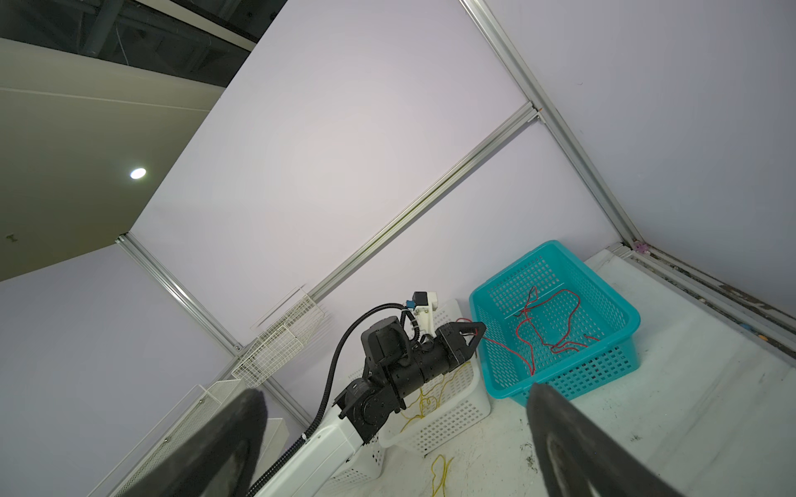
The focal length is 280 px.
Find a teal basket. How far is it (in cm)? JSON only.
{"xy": [540, 264], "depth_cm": 72.4}
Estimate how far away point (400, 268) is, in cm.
83.8
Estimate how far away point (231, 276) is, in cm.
93.5
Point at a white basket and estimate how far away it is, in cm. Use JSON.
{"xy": [291, 335], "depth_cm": 75.2}
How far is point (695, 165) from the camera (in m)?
0.380
